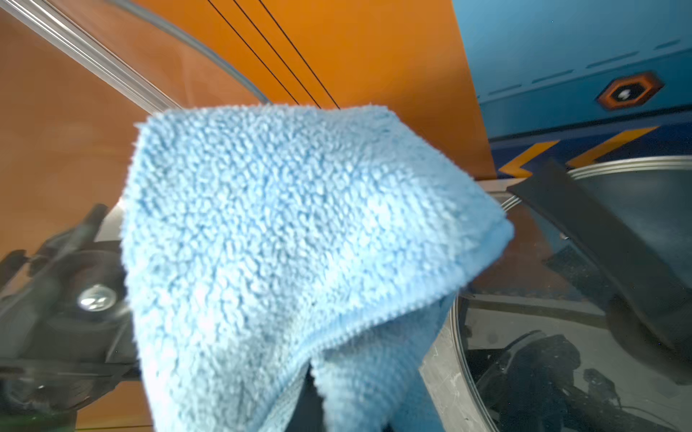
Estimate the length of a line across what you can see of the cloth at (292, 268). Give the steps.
True size ≈ 8.3 cm
Endpoints: (124, 268), (485, 268)
Apparent size = 485 − 124 = 361 px
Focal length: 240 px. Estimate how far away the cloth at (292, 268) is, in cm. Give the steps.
Distance from the camera = focal length × true size ÷ apparent size = 240 × 8.3 ÷ 361 = 5.5 cm
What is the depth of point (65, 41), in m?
0.466
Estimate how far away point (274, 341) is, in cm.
6.0
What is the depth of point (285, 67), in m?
0.387
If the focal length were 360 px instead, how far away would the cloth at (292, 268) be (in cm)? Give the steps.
Distance from the camera = focal length × true size ÷ apparent size = 360 × 8.3 ÷ 361 = 8.3 cm
